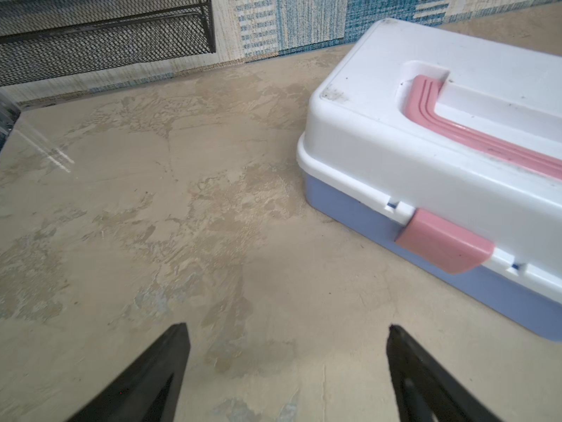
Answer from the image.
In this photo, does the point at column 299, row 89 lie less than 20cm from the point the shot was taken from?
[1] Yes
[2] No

2

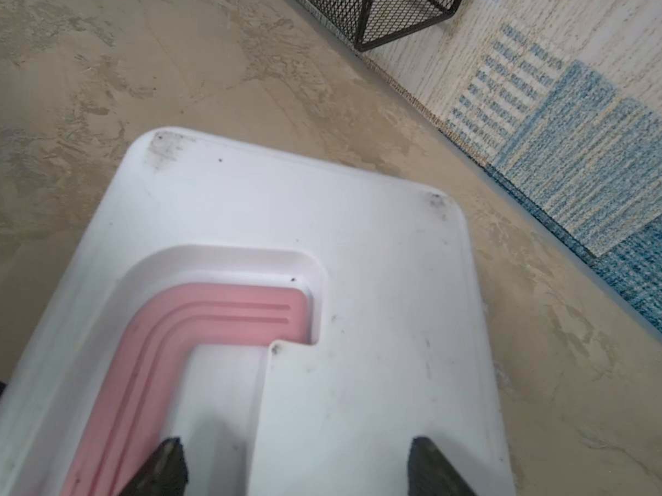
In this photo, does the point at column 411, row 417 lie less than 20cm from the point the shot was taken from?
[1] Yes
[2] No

1

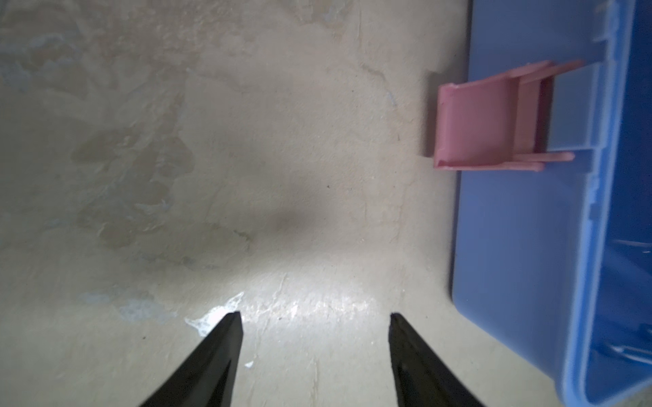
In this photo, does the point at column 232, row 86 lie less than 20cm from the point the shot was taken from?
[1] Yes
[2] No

1

